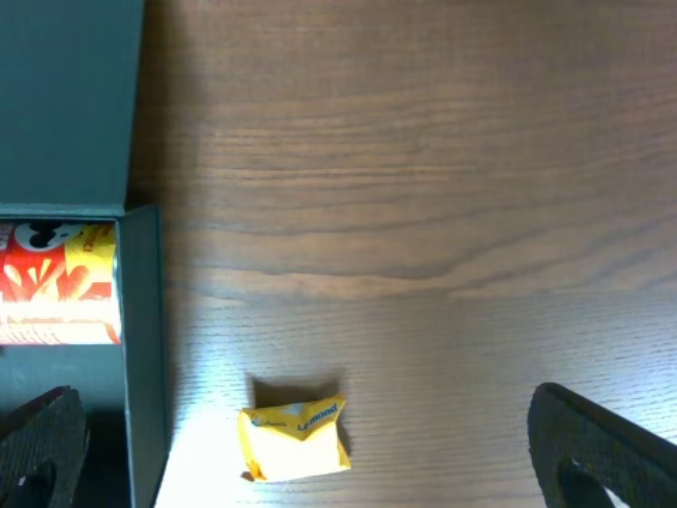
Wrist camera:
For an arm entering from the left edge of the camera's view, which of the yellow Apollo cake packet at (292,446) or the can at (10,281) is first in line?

the can

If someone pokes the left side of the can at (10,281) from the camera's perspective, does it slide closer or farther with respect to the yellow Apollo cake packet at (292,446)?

closer

